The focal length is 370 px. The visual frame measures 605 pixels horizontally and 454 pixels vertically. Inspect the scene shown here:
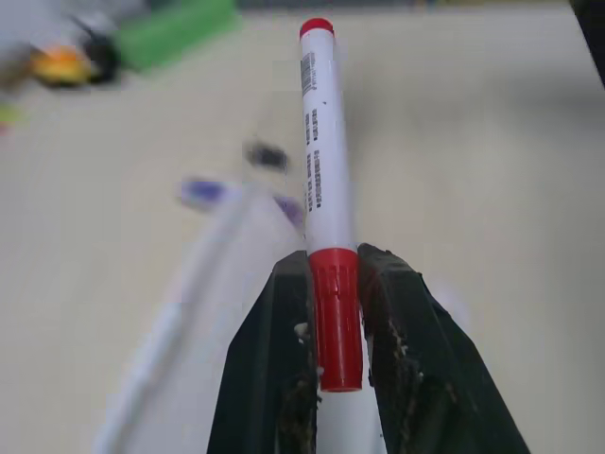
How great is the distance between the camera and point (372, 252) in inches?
3.83

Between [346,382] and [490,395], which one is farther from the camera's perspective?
[346,382]

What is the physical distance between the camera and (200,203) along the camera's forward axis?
0.993ft

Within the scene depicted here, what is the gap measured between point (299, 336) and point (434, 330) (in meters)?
0.024

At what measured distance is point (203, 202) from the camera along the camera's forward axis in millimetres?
303

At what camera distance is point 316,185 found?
11.0 centimetres

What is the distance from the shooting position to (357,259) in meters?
0.098

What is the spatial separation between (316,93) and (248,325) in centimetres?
8.9

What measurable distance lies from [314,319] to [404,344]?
17mm

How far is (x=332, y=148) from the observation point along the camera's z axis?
0.117 metres

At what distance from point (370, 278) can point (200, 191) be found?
0.254 m

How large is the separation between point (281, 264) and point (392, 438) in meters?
0.043

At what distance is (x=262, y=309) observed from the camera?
0.241 ft

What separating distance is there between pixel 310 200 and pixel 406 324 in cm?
5.3

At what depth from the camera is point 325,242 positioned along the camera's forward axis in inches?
3.87

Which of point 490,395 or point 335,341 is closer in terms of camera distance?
point 490,395

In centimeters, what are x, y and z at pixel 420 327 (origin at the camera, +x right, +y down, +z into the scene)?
(2.1, 1.8, 6.6)

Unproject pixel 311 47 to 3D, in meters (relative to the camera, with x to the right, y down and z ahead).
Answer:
(0.003, -0.069, 0.141)

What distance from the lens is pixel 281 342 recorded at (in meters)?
0.063

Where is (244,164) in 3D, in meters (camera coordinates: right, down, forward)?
(-0.052, -0.057, 0.331)
